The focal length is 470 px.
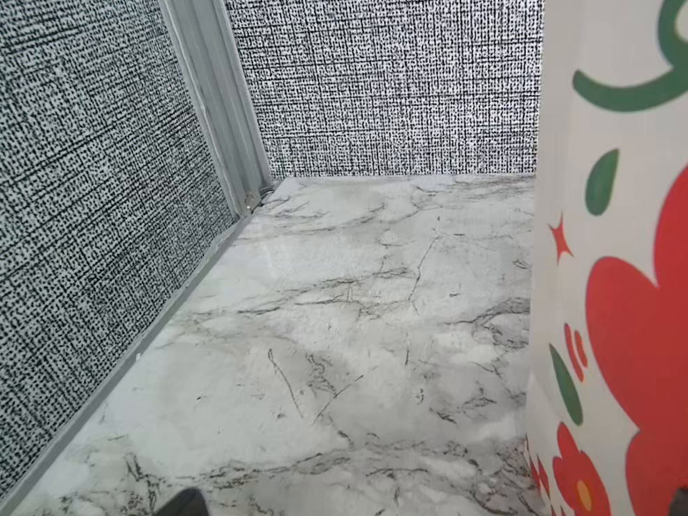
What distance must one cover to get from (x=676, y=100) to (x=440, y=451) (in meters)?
0.195

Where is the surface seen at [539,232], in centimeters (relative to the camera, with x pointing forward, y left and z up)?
(14.5, -6.6, 0.8)

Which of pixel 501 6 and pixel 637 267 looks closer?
pixel 637 267

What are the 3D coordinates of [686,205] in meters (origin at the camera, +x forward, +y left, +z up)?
(0.076, -0.063, 0.009)

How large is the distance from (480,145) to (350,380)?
305 mm

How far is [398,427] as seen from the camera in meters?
0.247

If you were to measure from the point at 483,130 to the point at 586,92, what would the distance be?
15.33 inches

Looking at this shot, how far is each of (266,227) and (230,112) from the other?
0.136 m

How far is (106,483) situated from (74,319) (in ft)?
0.515

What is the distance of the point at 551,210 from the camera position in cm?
13.3

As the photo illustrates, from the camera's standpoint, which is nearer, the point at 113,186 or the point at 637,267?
the point at 637,267

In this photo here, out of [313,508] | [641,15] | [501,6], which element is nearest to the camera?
[641,15]

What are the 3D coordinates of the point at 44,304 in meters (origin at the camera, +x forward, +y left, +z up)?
(0.367, 0.200, -0.029)

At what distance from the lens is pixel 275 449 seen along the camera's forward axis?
0.840ft

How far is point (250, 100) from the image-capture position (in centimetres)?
53.5

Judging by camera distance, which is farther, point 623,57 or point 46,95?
point 46,95

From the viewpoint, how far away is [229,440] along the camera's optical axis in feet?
0.878

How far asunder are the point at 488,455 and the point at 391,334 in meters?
0.100

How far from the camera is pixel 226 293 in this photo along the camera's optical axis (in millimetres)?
376

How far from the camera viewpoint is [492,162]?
1.544ft

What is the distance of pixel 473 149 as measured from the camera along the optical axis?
0.484 meters

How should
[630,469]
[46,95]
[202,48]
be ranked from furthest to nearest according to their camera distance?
[202,48], [46,95], [630,469]

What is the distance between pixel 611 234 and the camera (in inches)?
4.02
